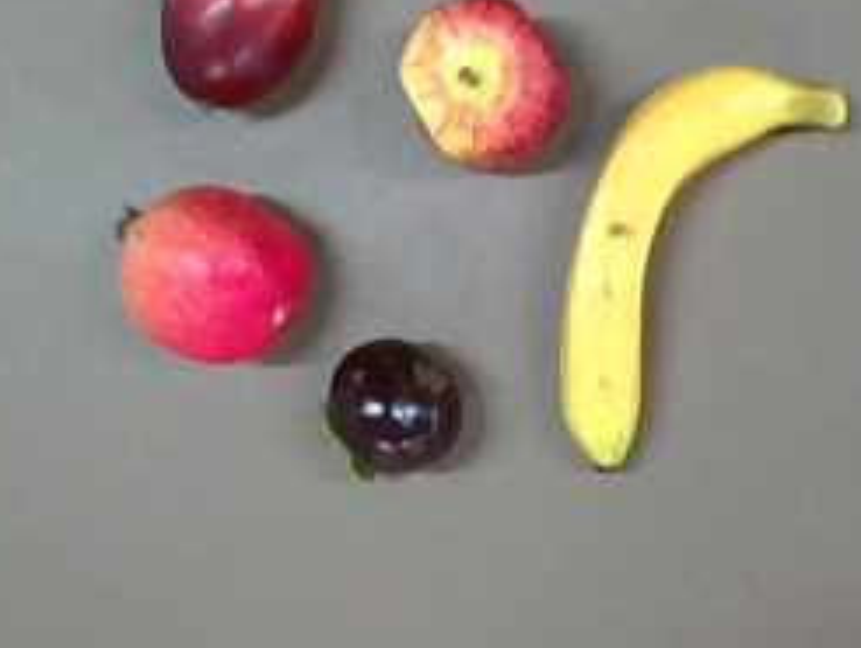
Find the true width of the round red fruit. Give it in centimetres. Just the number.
8.0
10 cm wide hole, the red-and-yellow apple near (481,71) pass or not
yep
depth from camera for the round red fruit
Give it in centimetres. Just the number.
57.5
